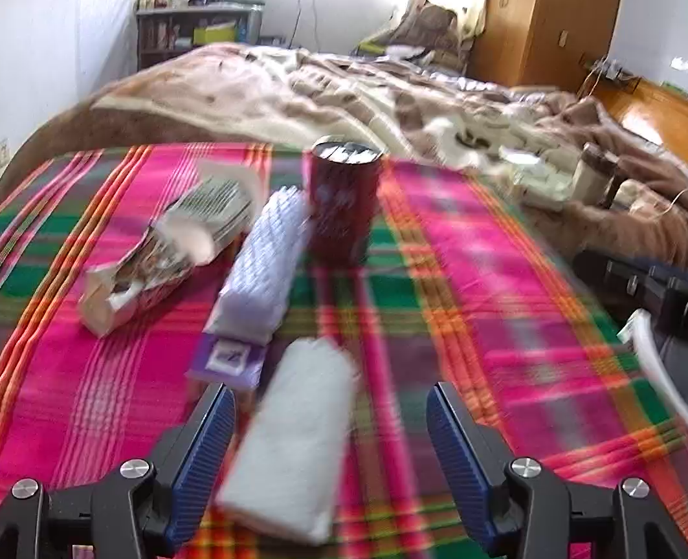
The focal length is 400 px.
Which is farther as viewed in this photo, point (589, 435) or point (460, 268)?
point (460, 268)

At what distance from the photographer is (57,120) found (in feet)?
1.75

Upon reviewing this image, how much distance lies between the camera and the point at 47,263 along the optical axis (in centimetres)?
24.2

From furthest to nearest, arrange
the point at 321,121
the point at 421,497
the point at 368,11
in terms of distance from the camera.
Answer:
the point at 368,11 > the point at 321,121 > the point at 421,497

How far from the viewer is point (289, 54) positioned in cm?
129.8

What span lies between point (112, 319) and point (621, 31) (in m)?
2.51

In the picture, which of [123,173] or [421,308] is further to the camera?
[123,173]

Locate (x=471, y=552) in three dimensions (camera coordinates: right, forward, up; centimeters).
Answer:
(5.9, 14.3, -12.3)

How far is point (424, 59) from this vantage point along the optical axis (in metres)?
2.09

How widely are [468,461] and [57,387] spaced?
207mm

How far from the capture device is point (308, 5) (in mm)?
2129

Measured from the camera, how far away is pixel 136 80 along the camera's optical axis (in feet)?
2.18

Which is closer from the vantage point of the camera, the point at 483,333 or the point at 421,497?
the point at 421,497

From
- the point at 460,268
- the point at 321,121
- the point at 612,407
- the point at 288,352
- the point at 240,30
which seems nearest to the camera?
the point at 288,352

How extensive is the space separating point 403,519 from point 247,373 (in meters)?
0.10

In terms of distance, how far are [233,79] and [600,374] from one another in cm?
96.7

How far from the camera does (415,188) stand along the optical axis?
1.388 feet

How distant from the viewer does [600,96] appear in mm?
1597

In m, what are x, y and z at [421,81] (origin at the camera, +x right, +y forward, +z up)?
(0.287, 1.328, 0.733)

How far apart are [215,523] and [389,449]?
9.2 centimetres

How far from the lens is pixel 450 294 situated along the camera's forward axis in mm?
289

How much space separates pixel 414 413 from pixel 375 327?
0.07 metres

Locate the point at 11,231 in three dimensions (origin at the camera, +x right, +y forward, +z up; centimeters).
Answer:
(-29.0, 25.8, 4.4)
